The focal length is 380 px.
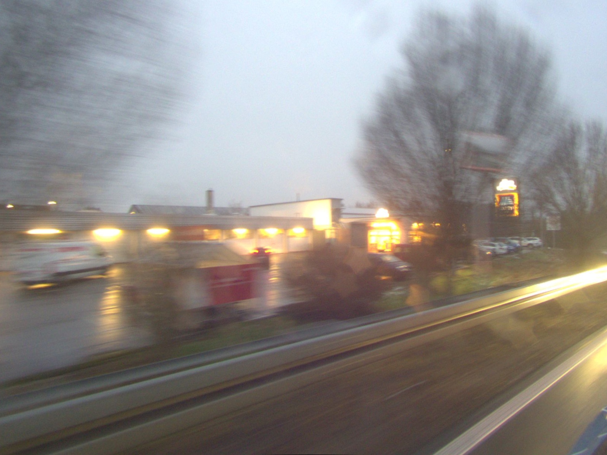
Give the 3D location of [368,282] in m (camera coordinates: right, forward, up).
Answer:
(2.26, 12.97, -1.81)

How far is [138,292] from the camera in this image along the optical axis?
8540 millimetres

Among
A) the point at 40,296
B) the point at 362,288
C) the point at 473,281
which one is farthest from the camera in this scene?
the point at 473,281

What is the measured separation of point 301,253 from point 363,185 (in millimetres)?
3544

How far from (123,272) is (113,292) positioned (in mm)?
834

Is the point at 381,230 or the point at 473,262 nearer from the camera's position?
the point at 473,262

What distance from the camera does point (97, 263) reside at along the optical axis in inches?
300

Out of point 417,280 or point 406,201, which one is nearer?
point 406,201

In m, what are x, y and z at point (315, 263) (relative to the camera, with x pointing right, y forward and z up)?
(0.43, 13.60, -1.25)

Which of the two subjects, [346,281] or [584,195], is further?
[584,195]

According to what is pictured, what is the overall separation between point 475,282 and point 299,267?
45.8 ft

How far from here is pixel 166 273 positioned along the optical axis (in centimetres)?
942

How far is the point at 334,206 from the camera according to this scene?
5832 cm

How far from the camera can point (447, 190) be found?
1029 centimetres

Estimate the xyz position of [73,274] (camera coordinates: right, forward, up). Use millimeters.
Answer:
(-12825, 21294, -2501)

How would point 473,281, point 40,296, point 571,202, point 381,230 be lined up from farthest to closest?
1. point 381,230
2. point 473,281
3. point 40,296
4. point 571,202

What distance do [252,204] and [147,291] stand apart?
208 feet

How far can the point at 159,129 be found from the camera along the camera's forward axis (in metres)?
6.22

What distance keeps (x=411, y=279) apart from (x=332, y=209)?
122 feet

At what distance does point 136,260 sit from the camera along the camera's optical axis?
28.0 ft

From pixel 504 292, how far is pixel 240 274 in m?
14.3

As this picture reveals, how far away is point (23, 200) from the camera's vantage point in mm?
3783

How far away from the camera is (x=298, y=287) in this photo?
1315 centimetres
